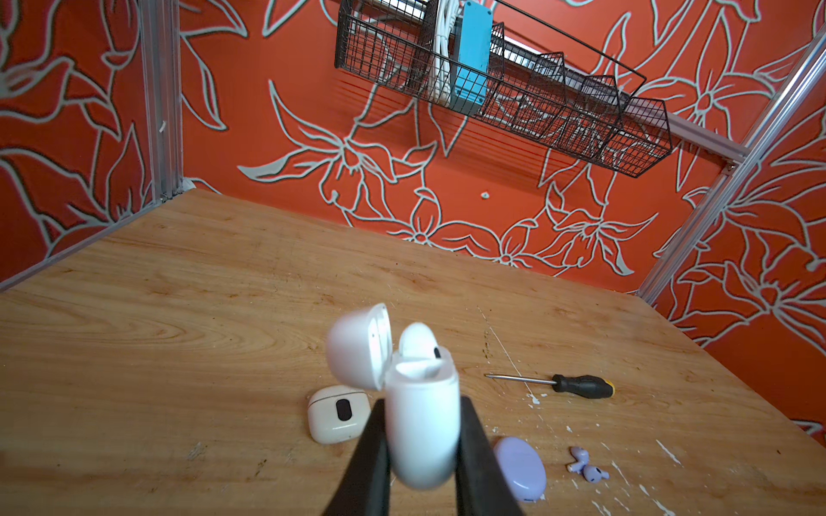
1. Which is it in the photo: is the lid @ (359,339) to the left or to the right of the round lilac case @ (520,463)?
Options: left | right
left
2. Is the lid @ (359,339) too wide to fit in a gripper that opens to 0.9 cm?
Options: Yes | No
Yes
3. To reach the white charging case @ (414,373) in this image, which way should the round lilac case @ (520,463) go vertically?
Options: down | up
up
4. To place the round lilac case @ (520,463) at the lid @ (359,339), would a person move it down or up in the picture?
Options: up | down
up
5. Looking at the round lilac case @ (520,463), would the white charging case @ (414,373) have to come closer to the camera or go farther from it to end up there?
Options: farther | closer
farther
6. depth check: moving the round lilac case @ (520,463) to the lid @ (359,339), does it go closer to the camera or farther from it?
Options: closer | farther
closer
